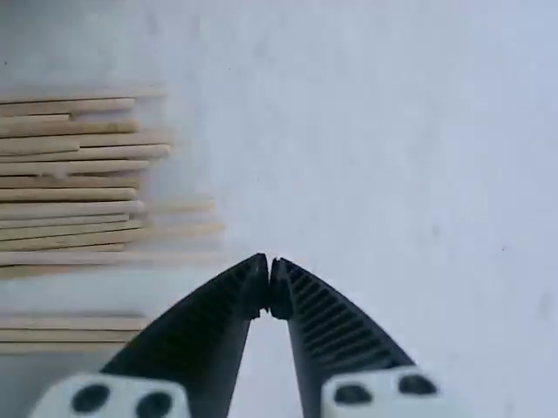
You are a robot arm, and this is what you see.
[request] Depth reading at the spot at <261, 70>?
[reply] about 0.210 metres
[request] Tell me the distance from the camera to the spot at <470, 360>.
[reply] about 0.231 metres
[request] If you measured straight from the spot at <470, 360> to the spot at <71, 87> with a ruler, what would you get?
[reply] about 0.260 metres
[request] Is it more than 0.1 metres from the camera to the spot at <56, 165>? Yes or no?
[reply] yes
